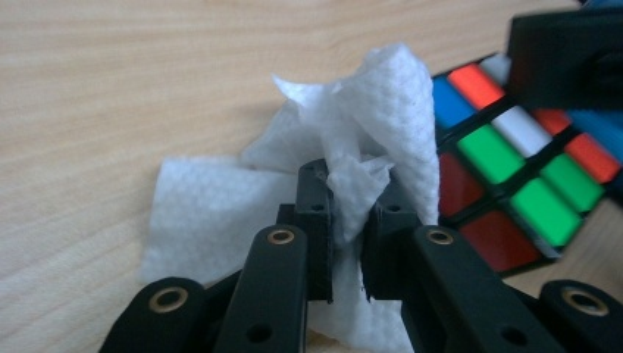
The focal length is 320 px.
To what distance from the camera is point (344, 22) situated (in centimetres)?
19.5

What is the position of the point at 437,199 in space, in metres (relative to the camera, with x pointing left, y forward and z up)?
(-0.033, 0.083, -0.006)

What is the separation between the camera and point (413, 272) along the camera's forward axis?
0.218 ft

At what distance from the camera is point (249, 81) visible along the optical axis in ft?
0.483

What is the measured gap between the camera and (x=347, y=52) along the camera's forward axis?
18.1 centimetres

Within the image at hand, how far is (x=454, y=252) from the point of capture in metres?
0.062

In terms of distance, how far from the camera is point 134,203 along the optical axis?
104mm

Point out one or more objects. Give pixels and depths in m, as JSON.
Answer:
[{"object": "cube", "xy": [515, 169], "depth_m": 0.083}, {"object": "crumpled white tissue", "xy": [382, 103], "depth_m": 0.077}]

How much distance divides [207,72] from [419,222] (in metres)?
0.114

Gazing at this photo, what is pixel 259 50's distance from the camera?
0.160 metres

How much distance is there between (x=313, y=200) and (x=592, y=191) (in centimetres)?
7.7

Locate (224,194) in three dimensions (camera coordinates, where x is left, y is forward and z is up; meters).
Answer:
(0.026, 0.096, -0.005)

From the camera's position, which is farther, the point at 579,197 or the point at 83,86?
the point at 83,86

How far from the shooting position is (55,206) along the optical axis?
9.7 centimetres

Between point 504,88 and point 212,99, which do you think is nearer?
point 504,88

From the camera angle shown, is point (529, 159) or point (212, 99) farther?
point (212, 99)

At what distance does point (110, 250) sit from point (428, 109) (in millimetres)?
99

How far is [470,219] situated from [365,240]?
0.030 m
